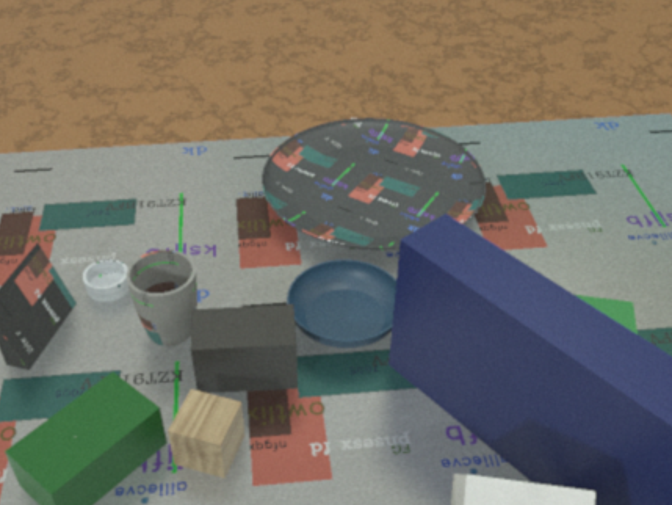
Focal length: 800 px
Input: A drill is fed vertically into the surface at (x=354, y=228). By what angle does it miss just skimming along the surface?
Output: ~89°.
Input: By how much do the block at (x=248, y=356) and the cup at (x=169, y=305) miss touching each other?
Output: ~1.0 centimetres.
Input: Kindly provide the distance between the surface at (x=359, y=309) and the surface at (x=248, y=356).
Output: ~10.6 centimetres.
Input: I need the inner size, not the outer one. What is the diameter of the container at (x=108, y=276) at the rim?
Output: ~2.9 centimetres.
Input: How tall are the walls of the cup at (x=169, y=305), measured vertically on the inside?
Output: ~5.1 centimetres.
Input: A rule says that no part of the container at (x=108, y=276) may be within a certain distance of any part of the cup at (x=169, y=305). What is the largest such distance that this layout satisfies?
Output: ~3.2 centimetres.
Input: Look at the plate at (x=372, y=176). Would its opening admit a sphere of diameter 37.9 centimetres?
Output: No.
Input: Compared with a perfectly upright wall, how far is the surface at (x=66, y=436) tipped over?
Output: ~90°.
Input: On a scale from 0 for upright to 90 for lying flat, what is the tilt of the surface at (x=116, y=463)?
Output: ~0°.
